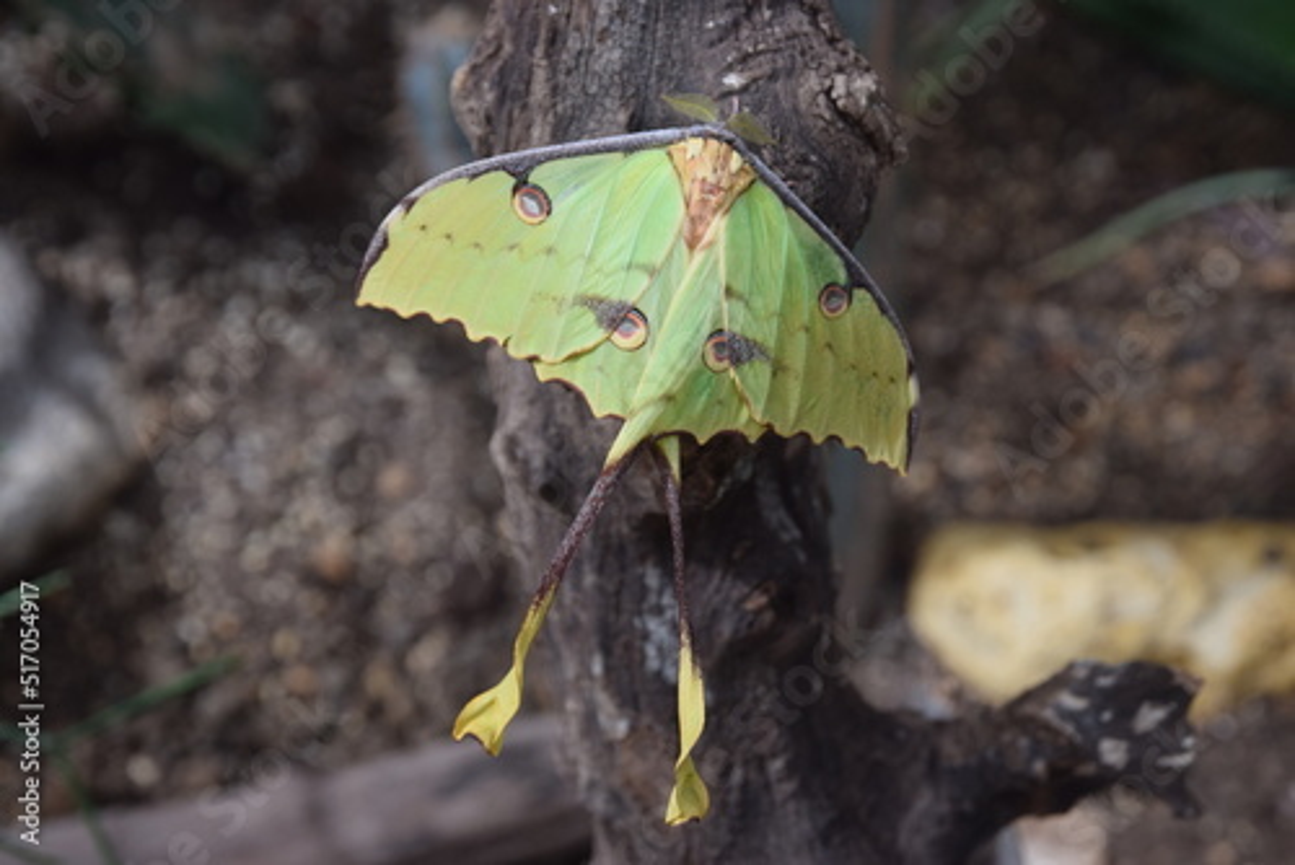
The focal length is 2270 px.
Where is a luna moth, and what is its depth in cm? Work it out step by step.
Position in the image: (653, 327)
Edge pixels: (524, 151), (705, 809)
Span in pixels = √((705 − 524)² + (809 − 151)²) = 682 px
Real span ≈ 12.8 cm
Distance = focal length × real span / span in pixels = 2270 × 12.8 / 682 = 42.6 cm
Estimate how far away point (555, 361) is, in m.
0.42
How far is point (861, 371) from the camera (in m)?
0.43
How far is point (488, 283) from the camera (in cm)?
42.9
